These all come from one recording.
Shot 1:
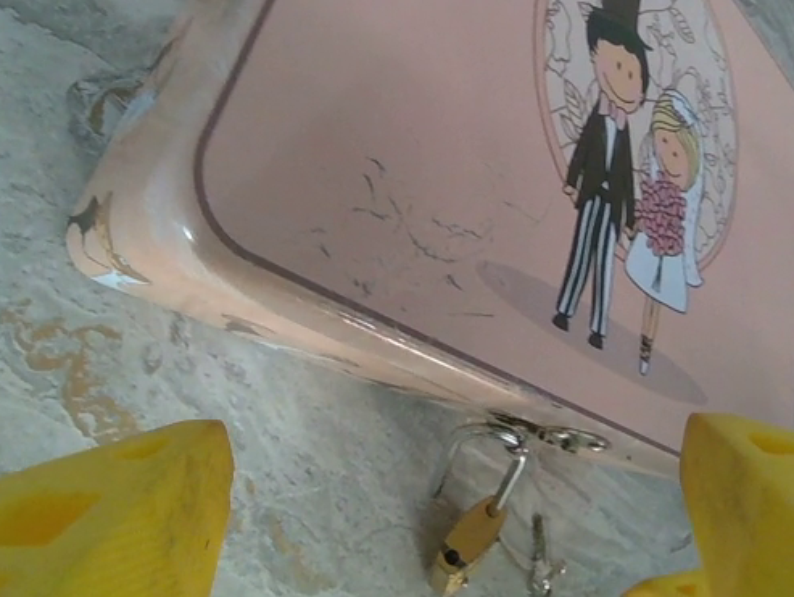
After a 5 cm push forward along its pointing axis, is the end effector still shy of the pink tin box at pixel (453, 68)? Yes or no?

yes

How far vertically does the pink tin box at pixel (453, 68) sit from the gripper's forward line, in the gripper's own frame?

up: 4 cm

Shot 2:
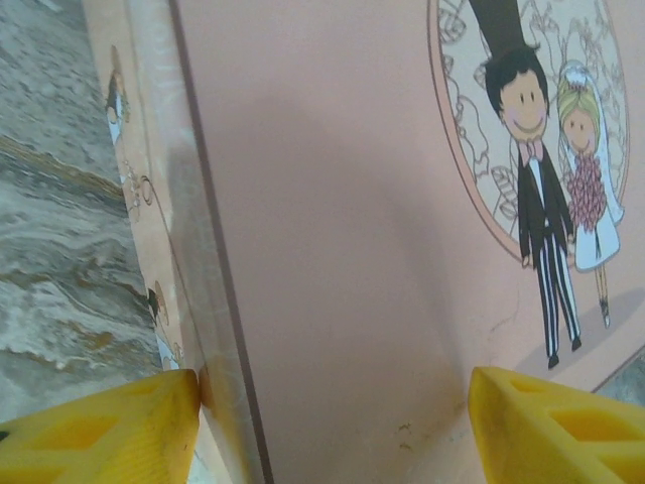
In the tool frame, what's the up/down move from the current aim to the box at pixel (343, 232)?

up: 4 cm

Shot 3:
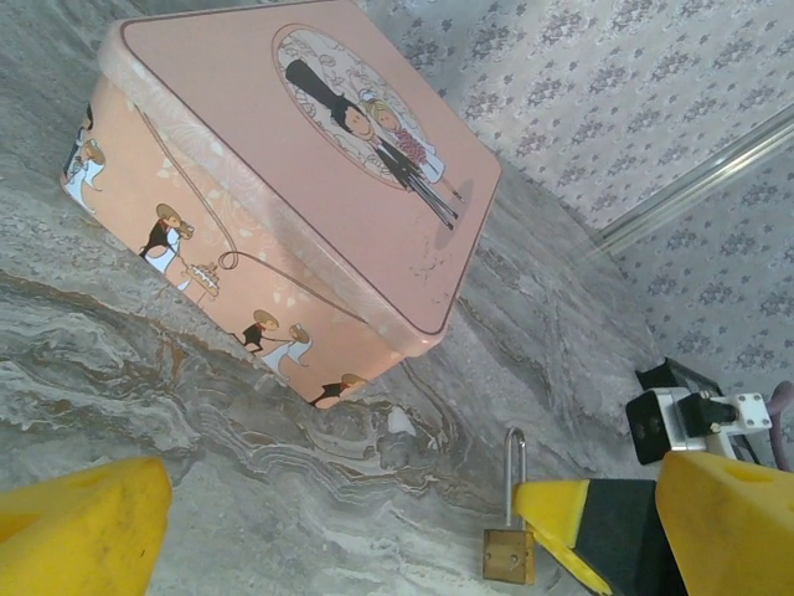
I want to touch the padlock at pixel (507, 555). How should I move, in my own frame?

right: 5 cm, down: 17 cm, forward: 11 cm

